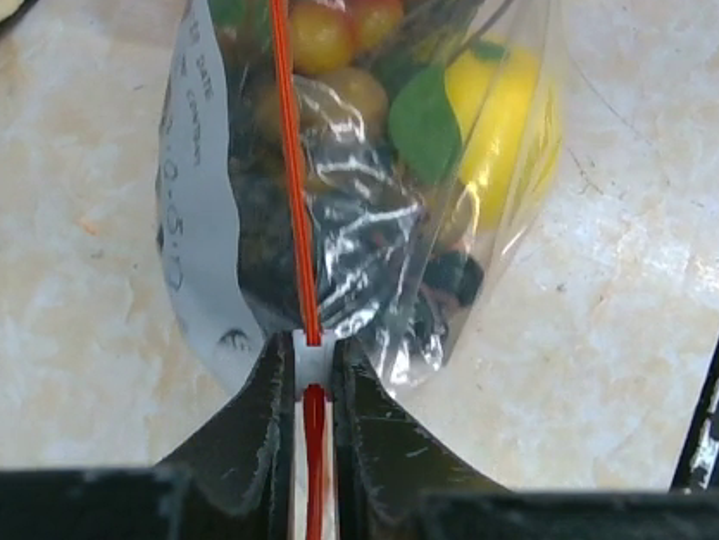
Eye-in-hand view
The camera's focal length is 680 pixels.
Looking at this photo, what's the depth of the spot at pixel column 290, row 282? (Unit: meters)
0.167 metres
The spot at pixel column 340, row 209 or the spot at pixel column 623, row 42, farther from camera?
the spot at pixel column 623, row 42
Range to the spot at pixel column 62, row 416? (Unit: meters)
0.368 metres
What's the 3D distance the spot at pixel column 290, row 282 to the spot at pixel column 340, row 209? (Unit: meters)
0.024 metres
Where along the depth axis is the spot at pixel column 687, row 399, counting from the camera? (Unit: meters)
0.364 metres
